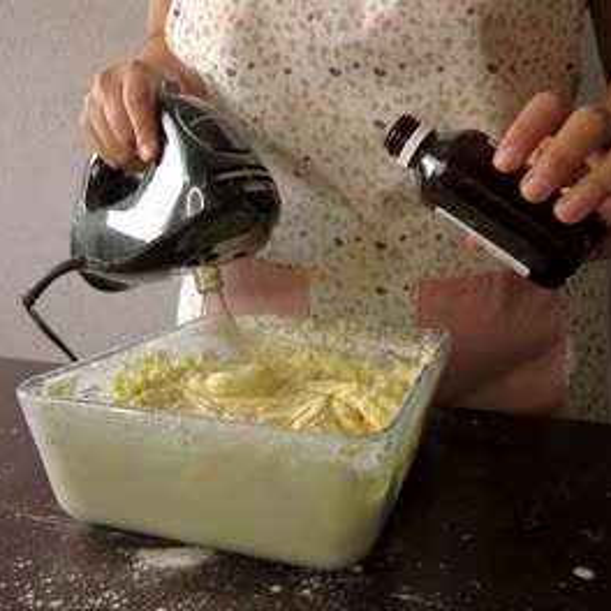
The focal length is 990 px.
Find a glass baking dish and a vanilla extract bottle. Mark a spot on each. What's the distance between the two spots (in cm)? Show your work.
Glass baking dish: at (227, 452), depth ≈ 52.9 cm
Vanilla extract bottle: at (491, 202), depth ≈ 57.9 cm
Gap in the image plane ≈ 20.5 cm
Depth gap = 57.9 - 52.9 = 5.0 cm
Total distance = √(gap in the image plane² + depth gap²) = √(20.5² + 5.0²) = 21.1 cm
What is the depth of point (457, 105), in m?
0.731
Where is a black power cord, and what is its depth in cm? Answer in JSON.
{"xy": [42, 288], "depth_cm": 73.5}
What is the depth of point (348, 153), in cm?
76.0
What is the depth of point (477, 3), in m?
0.706
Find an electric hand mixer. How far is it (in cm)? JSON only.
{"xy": [170, 209], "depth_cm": 62.1}
